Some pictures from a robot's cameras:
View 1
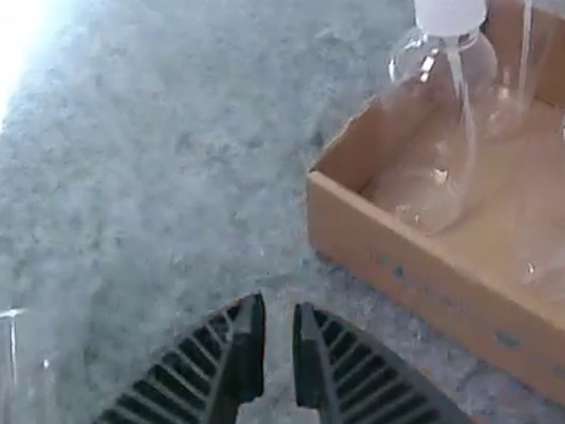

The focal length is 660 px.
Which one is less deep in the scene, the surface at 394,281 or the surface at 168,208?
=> The surface at 394,281
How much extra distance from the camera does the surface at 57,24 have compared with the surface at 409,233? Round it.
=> 17 centimetres
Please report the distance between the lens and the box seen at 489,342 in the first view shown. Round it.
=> 24 centimetres
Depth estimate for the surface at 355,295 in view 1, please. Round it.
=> 27 centimetres
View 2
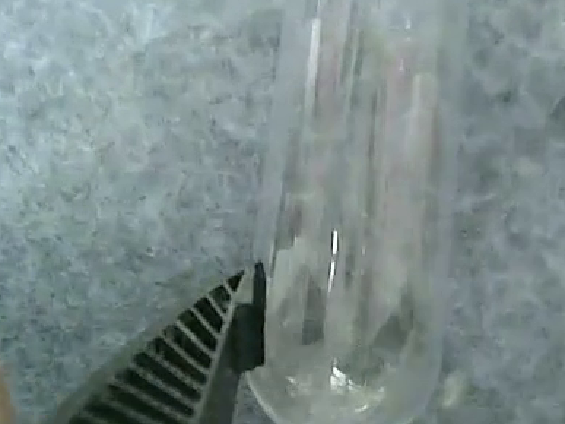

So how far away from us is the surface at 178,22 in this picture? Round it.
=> 18 centimetres
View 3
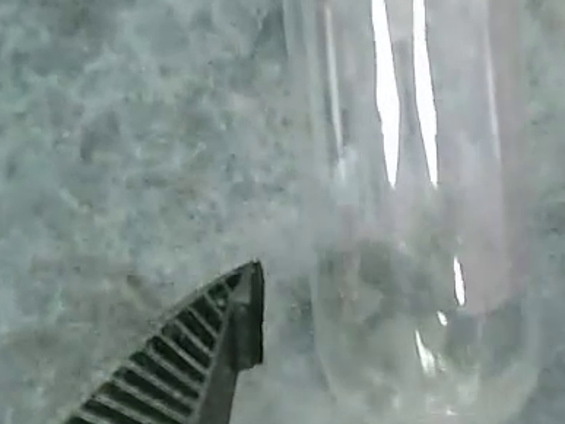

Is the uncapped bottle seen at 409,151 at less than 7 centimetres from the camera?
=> Nope
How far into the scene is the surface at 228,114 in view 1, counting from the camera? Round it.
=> 34 centimetres
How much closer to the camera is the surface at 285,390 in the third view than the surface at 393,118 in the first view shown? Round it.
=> 12 centimetres
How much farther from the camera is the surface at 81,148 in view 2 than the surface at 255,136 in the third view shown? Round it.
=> 3 centimetres
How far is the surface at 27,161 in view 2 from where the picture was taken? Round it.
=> 17 centimetres
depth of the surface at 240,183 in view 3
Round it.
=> 14 centimetres
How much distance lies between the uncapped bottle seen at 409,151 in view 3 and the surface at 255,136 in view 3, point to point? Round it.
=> 3 centimetres
